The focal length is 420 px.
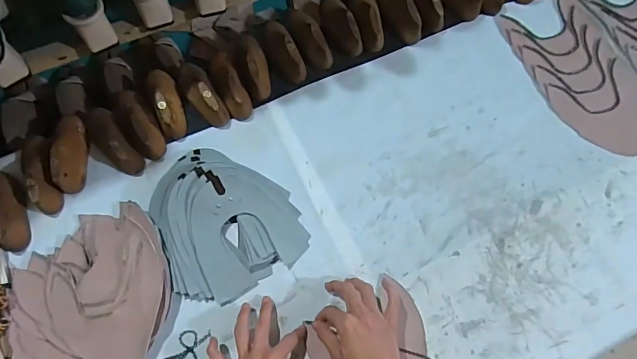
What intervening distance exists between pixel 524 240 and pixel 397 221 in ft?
0.641

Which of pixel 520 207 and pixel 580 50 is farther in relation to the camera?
pixel 580 50

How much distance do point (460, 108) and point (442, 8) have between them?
0.187m

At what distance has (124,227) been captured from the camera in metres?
0.629

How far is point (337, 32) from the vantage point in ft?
2.528

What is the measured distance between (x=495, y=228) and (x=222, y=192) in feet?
1.391

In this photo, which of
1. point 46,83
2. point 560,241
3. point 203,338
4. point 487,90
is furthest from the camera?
point 46,83

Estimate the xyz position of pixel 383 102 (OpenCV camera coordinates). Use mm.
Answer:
(114, -136, 746)

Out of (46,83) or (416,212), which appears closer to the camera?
(416,212)

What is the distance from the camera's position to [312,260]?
2.110 feet

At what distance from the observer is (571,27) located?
0.801 m

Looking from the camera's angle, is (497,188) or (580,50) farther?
(580,50)

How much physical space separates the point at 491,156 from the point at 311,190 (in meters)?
0.307

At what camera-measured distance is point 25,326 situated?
22.69 inches

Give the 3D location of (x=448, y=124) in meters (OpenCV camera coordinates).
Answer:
(0.224, -0.096, 0.732)

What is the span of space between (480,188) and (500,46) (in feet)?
0.926

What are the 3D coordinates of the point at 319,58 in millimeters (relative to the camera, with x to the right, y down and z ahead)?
(2, -212, 738)

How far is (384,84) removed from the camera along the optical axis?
756 mm

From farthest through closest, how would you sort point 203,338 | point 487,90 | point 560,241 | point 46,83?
point 46,83, point 487,90, point 560,241, point 203,338

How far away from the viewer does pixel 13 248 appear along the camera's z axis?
0.625m

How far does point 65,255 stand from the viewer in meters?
0.622

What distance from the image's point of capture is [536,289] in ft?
2.068

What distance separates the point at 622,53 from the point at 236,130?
0.713 metres
